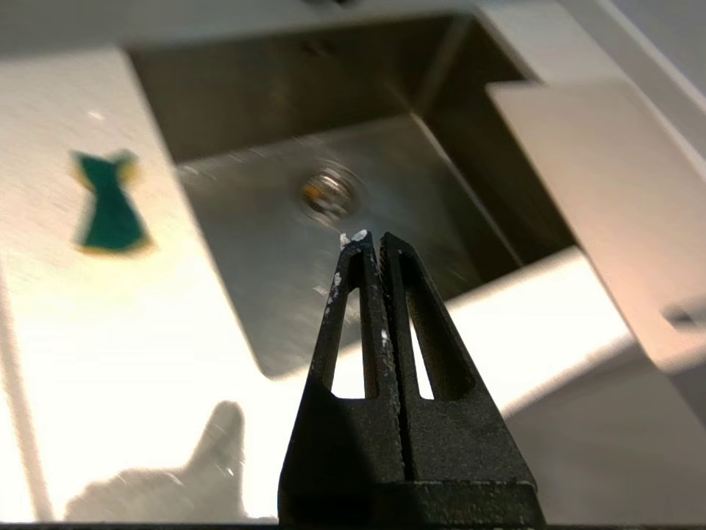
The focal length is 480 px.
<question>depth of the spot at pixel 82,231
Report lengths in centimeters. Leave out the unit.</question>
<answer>33.7</answer>
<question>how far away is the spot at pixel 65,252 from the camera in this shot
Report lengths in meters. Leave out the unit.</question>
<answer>0.323</answer>
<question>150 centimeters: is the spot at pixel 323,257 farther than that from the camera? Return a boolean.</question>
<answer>False</answer>
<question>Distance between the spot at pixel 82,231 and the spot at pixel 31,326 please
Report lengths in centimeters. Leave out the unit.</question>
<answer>7.9</answer>
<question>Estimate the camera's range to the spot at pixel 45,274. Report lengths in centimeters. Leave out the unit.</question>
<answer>31.0</answer>
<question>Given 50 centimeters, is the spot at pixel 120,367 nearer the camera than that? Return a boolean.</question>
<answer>True</answer>
